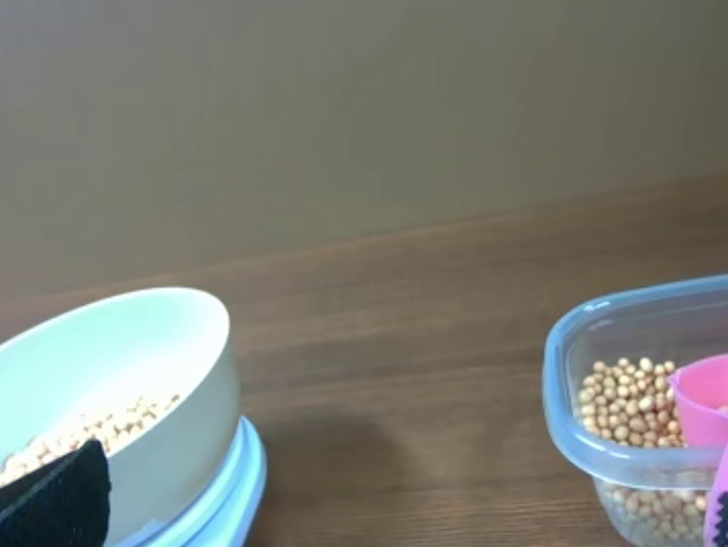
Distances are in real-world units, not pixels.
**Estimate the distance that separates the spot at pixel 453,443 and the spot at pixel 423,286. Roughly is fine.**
19 centimetres

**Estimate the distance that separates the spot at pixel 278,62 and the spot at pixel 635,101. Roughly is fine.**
31 centimetres

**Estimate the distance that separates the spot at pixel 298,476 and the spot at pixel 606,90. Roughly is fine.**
40 centimetres

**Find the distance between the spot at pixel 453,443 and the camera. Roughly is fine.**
37 centimetres

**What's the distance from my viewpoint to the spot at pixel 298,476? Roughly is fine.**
39 centimetres

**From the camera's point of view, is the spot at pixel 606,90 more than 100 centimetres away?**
No

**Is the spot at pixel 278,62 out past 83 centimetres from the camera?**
No

